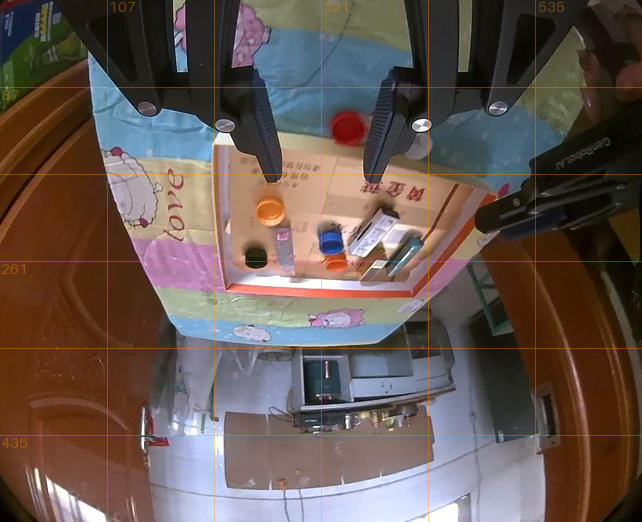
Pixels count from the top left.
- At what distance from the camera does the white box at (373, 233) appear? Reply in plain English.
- Seen from the camera, the white box at (373, 233) lies at a depth of 11.9 inches.
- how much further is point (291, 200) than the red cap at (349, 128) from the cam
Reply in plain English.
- Seen from the camera, point (291, 200) lies further off than the red cap at (349, 128) by about 2.6 inches.
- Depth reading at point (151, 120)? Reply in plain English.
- The distance between the lens and point (151, 120) is 7.1 inches.
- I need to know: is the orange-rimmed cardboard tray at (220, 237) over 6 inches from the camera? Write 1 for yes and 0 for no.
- 1
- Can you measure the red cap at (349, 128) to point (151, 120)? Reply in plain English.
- Straight-line distance, the red cap at (349, 128) to point (151, 120): 7.2 inches.
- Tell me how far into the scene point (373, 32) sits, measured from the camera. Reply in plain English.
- The range from the camera to point (373, 32) is 5.6 inches.
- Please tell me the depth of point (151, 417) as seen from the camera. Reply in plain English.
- Point (151, 417) sits 28.5 inches from the camera.
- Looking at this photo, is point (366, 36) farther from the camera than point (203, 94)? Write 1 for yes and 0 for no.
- 1
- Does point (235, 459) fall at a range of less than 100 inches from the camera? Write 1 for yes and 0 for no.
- 1
